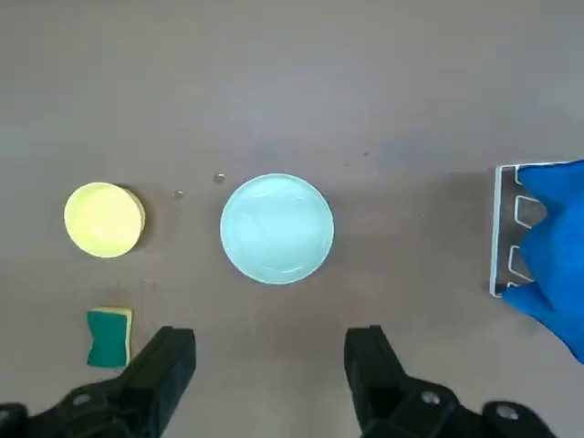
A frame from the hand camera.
How much distance separates the camera from the plate at (276, 228)?
1: 591 millimeters
2: 299 millimeters

1

Compute the depth of the sponge at (110, 336) in camera coordinates.
1: 366 millimeters
2: 616 millimeters
3: 217 millimeters

2

Let me know the depth of the point at (143, 191).
1: 1230 millimeters
2: 2605 millimeters
3: 581 millimeters

3

At what distance from the camera does the dish at (105, 219) appear?
1: 1230 millimeters
2: 276 millimeters
3: 583 millimeters
4: 131 millimeters

3

How much distance lies between the dish at (105, 219) and the point at (143, 191), point to point?
1: 24 millimeters
2: 80 millimeters
3: 13 millimeters
4: 44 millimeters

2

